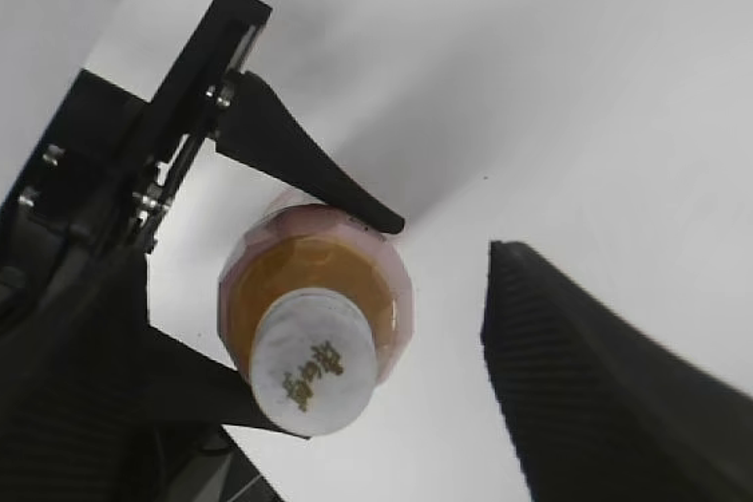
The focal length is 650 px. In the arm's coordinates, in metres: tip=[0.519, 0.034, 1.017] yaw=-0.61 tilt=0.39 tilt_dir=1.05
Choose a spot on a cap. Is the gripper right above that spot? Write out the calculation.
Cap: pixel (310, 366)
Where the gripper would land: (326, 231)
Offset right in the image ~ -0.003 m
Offset up in the image ~ -0.023 m
Image right, in the arm's axes = (cos(yaw), sin(yaw)) = (cos(-0.61), sin(-0.61)) = (0.820, -0.573)
Image up, in the arm's axes = (-sin(yaw), cos(yaw)) = (0.573, 0.820)
Move = offset right * image right + offset up * image up = -0.003 * (0.820, -0.573) + (-0.023) * (0.573, 0.820) = (-0.016, -0.017) m
Goal = tip + move = (0.519, 0.034) + (-0.016, -0.017) = (0.503, 0.017) m
Length of the move = sqrt((-0.016)**2 + (-0.017)**2) = 0.023 m
Lined up (within 0.02 m)? 0.023 >= 0.02, so no
